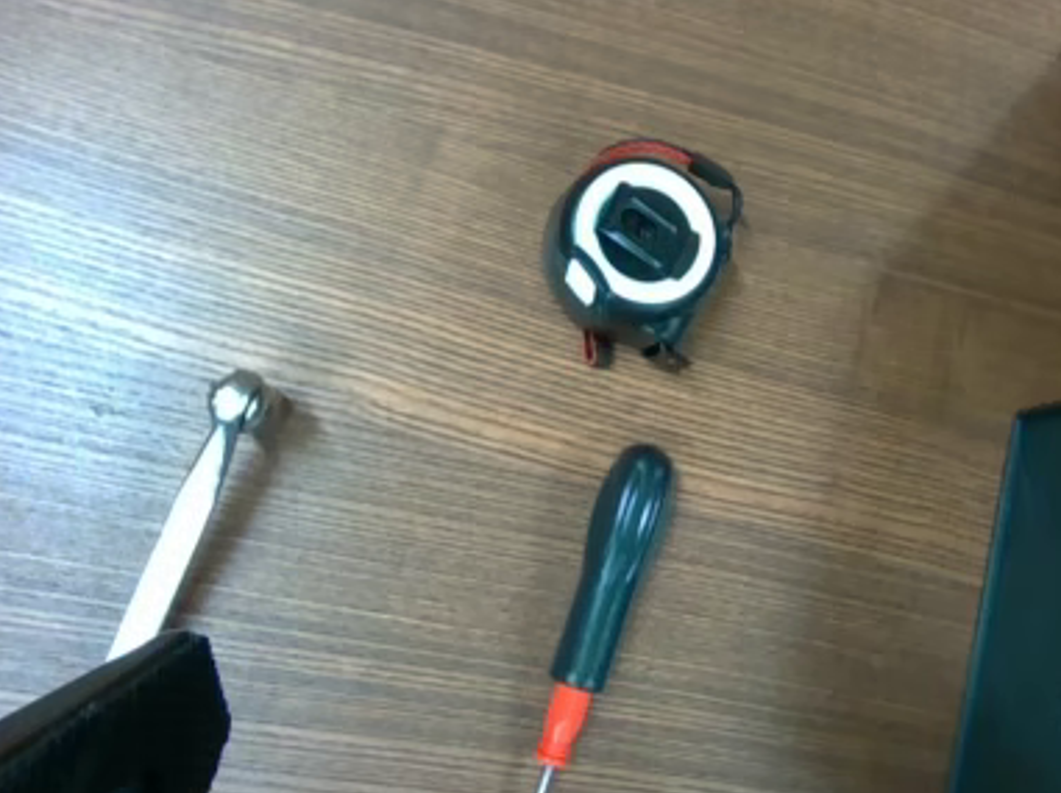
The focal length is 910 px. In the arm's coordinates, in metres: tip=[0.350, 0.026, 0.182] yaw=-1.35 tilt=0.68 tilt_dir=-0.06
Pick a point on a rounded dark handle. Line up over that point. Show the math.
Rounded dark handle: at (633, 507)
Spot straight below the gripper: (512, 579)
Error right in the image: about 0.035 m
Error up in the image: about 0.023 m
Image right, in the arm's axes = (cos(yaw), sin(yaw)) = (cos(-1.35), sin(-1.35)) = (0.219, -0.976)
Image up, in the arm's axes = (-sin(yaw), cos(yaw)) = (0.976, 0.219)
Move = error right * image right + error up * image up = 0.035 * (0.219, -0.976) + 0.023 * (0.976, 0.219) = (0.030, -0.029) m
New position = tip + move = (0.350, 0.026) + (0.030, -0.029) = (0.380, -0.003) m
Length of the move = sqrt(0.030^2 + (-0.029)^2) = 0.042 m
Lined up before the move (within 0.02 m)? 0.042 >= 0.02, so no
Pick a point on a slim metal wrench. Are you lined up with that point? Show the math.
Slim metal wrench: at (243, 399)
Spot straight below the gripper: (512, 579)
Error right in the image: about -0.077 m
Error up in the image: about 0.049 m
Image right, in the arm's axes = (cos(yaw), sin(yaw)) = (cos(-1.35), sin(-1.35)) = (0.219, -0.976)
Image up, in the arm's axes = (-sin(yaw), cos(yaw)) = (0.976, 0.219)
Move = error right * image right + error up * image up = -0.077 * (0.219, -0.976) + 0.049 * (0.976, 0.219) = (0.031, 0.086) m
New position = tip + move = (0.350, 0.026) + (0.031, 0.086) = (0.381, 0.112) m
Length of the move = sqrt(0.031^2 + 0.086^2) = 0.091 m
Lined up (within 0.02 m)? 0.091 >= 0.02, so no
